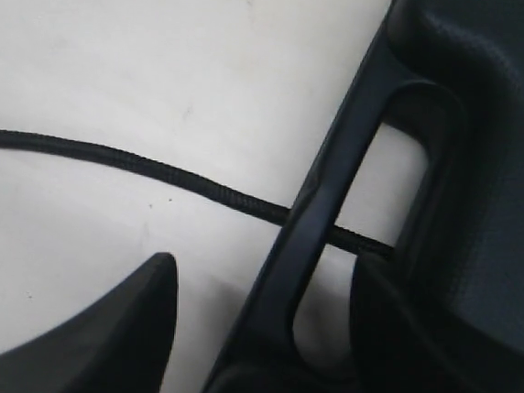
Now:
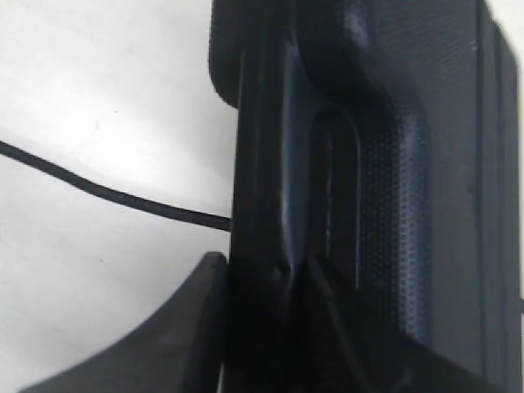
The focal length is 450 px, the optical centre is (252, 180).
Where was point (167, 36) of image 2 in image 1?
[246, 75]
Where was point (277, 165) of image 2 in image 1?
moved
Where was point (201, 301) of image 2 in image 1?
on the gripper
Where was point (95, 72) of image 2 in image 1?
[146, 139]
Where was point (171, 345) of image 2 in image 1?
on the gripper
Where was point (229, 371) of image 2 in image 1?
moved
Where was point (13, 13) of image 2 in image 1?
[28, 65]
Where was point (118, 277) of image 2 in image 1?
out of view
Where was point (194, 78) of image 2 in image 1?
[291, 133]
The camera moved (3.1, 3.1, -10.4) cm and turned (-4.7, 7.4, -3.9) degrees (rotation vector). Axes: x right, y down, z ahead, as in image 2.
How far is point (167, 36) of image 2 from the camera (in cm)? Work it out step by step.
In image 1: (246, 75)
Lens distortion: small
Without the rotation = (246, 75) rotated by (4.7, -7.4, 3.9) degrees = (195, 32)
Disparity in x = 195 − 167 = 28 px
Pixels from centre = 195 − 252 = -57 px
Depth = (focal length × move right − pixels from centre × move ahead) / disparity = (450 × 3.1 − (-57) × (-10.4)) / 28 = (1395 − 592.8) / 28 = 802.2 / 28 = 28.7 cm
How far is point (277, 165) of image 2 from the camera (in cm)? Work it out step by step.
In image 1: it moved, so can't triangulate
Depth by eye ≈ 10.9 cm
